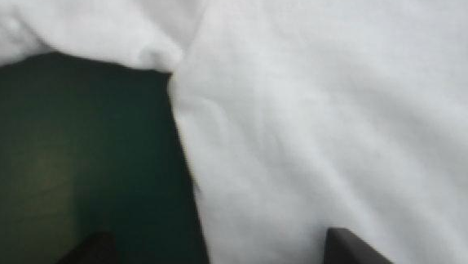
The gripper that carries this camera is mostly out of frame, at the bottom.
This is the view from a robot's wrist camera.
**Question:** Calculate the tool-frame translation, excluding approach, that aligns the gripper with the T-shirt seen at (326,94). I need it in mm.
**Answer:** right: 31 millimetres, then up: 46 millimetres

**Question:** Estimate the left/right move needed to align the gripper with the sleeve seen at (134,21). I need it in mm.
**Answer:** left: 25 millimetres

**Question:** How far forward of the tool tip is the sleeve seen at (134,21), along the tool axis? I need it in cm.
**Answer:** approximately 2.0 centimetres

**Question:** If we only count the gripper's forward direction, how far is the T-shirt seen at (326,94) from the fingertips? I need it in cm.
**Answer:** approximately 1.6 centimetres

